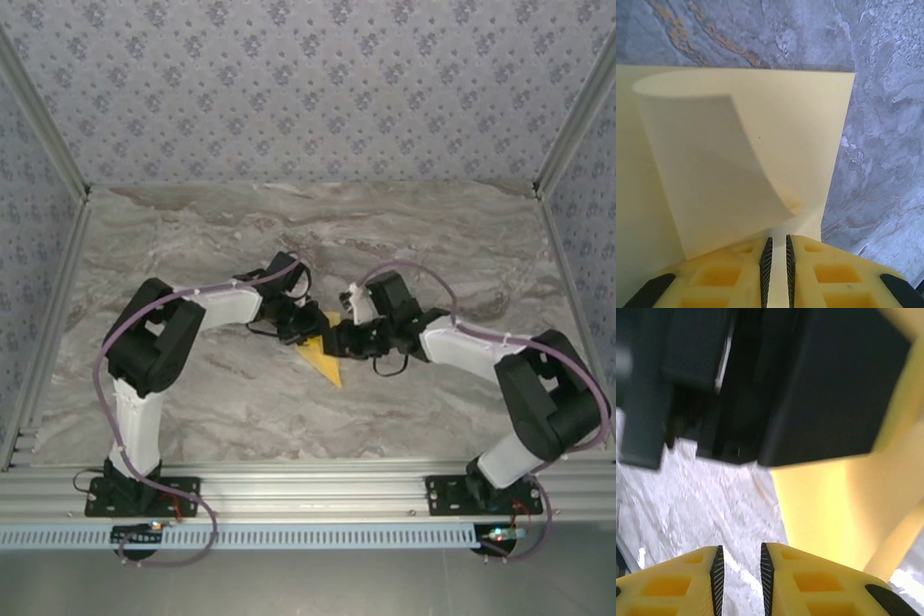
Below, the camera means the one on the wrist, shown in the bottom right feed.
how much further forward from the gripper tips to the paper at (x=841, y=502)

Approximately 1.8 in.

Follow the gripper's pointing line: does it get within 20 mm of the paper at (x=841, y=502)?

no

